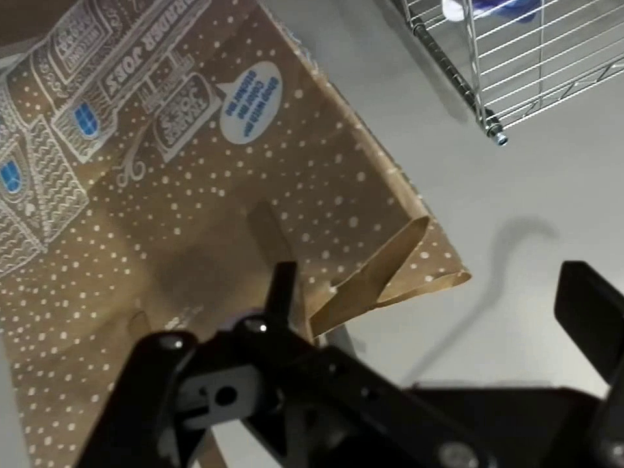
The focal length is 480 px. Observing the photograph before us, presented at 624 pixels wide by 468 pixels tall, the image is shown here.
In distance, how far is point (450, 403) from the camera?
92 mm

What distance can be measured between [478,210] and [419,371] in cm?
29.1

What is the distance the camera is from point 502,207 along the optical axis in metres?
0.782

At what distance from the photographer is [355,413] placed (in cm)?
8.1

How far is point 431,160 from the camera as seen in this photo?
2.779ft

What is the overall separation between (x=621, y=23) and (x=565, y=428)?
0.897m

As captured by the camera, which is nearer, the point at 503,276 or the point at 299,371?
the point at 299,371

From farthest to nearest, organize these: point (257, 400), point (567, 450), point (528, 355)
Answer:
point (528, 355), point (257, 400), point (567, 450)

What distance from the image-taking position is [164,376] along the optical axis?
0.099 metres

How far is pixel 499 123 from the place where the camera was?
72.6cm

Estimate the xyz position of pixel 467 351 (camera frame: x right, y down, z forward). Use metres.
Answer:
(0.224, 0.170, 0.674)

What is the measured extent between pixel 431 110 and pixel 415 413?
2.775 feet

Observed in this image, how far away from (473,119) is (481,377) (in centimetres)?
46.7

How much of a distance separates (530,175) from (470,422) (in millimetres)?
807

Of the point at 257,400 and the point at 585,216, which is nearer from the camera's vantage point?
the point at 257,400

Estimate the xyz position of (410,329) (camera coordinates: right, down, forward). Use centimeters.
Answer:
(14.9, 14.4, 71.1)

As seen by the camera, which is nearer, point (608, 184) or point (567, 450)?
point (567, 450)

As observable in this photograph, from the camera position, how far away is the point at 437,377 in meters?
0.665

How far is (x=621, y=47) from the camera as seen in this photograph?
745 mm

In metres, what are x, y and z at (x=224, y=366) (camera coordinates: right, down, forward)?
(-0.020, 0.031, 0.113)

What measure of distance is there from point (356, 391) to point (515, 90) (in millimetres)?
792

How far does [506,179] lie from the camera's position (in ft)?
2.645

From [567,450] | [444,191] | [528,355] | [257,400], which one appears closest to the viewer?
[567,450]
